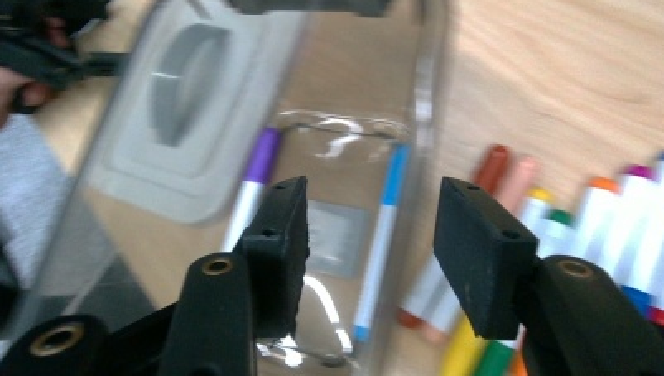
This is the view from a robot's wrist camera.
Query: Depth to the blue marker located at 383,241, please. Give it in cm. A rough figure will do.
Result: Maybe 24 cm.
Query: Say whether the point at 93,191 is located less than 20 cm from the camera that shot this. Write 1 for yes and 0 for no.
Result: 0
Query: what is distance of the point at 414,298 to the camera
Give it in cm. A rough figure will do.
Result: Close to 23 cm.
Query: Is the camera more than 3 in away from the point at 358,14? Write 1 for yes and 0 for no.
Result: 1
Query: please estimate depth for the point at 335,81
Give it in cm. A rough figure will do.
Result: Roughly 30 cm from the viewpoint.
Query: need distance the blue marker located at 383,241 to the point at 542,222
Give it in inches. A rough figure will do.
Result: Approximately 4 in.
